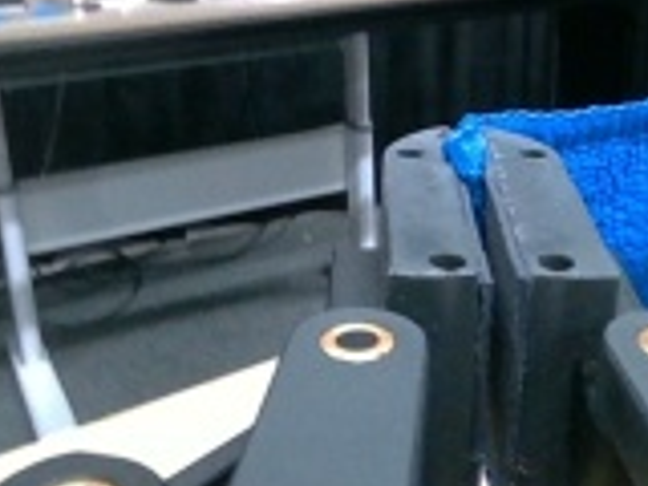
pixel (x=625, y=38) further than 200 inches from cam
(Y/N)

N.

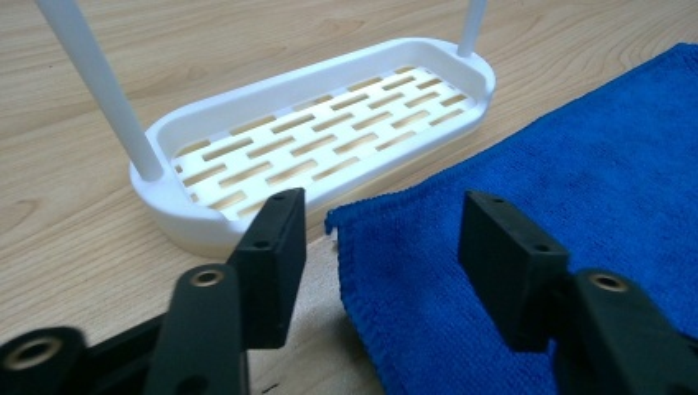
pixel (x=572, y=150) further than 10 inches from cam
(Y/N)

N.

